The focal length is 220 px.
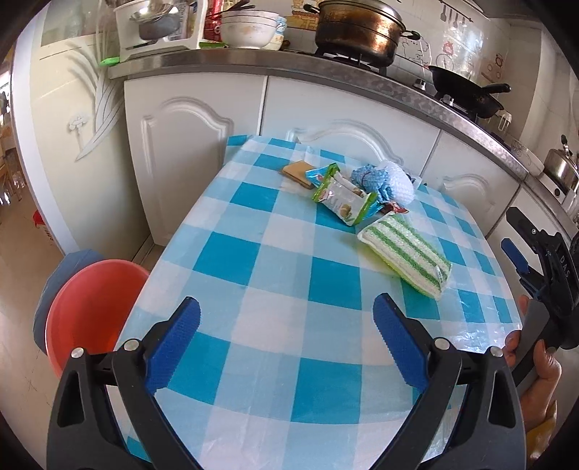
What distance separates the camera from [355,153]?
467 millimetres

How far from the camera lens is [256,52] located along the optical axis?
31.8 centimetres

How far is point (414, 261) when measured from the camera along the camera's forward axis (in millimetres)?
230

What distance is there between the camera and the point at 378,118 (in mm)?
401

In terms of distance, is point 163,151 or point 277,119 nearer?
point 277,119

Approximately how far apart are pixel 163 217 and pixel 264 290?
0.640 m

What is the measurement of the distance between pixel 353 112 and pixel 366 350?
17.29 inches

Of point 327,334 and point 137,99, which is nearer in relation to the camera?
point 327,334

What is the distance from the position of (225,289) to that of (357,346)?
0.425ft

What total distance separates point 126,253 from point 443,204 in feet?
3.462

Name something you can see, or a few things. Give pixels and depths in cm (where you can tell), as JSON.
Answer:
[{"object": "brown biscuit", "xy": [299, 172], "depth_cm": 34.6}, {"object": "pot", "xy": [357, 30]}, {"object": "green striped sponge", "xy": [405, 252], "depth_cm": 24.0}, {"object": "blue checked table", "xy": [274, 259], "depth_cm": 22.6}, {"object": "red basin", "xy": [87, 311]}, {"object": "crumpled blue cloth", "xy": [364, 176], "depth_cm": 31.4}]

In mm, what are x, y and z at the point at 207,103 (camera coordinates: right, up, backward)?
(-179, 301, -417)

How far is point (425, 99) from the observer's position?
326mm

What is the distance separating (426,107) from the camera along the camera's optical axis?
33.7 centimetres

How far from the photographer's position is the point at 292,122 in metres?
0.439

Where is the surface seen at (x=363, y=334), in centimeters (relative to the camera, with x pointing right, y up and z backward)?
(7.2, -9.1, -18.2)

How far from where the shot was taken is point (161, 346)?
0.219 feet

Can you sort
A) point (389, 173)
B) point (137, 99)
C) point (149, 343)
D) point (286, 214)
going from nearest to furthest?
point (149, 343) → point (286, 214) → point (389, 173) → point (137, 99)
